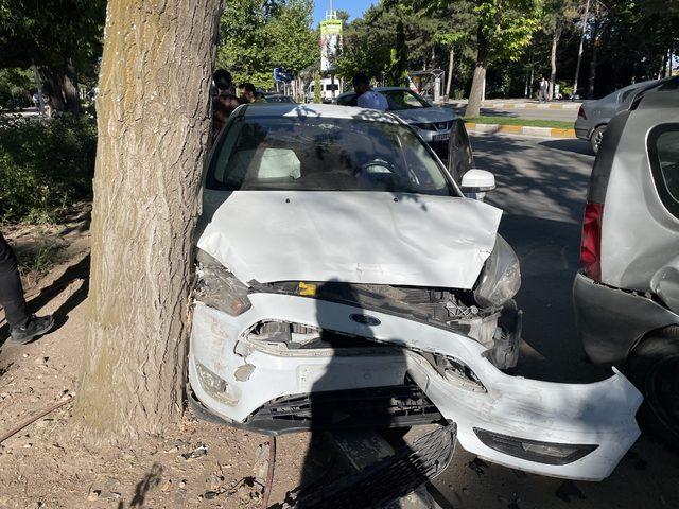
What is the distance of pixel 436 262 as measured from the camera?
2580 millimetres

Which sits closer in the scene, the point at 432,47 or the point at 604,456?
the point at 604,456

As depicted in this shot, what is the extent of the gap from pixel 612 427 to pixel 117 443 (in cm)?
227

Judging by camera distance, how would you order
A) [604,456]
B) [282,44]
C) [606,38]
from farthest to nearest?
[606,38] > [282,44] > [604,456]

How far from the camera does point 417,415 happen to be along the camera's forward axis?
2516 millimetres

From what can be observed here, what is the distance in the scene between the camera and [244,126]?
4023 millimetres

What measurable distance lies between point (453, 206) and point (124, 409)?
6.84 feet

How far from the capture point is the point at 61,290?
4.61 meters

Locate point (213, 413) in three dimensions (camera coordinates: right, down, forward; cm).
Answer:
(-60, 75, 252)

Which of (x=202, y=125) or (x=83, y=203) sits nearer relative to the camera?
(x=202, y=125)

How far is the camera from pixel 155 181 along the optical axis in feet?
7.83

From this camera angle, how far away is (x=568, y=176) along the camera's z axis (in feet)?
29.7

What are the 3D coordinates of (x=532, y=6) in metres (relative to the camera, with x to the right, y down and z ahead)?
(6.43, -8.27, 17.69)

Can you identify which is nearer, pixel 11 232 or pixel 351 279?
pixel 351 279

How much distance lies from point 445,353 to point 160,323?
4.44 ft

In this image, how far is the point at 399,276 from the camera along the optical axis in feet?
8.15

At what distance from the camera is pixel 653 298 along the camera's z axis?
2.63 m

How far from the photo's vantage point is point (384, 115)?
4.31 m

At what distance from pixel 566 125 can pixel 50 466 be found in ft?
55.1

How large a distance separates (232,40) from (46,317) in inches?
814

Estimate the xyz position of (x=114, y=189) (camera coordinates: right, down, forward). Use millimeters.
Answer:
(-1019, -295, 2395)

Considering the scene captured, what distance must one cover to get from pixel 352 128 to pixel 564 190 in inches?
206

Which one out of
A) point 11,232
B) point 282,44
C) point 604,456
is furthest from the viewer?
point 282,44
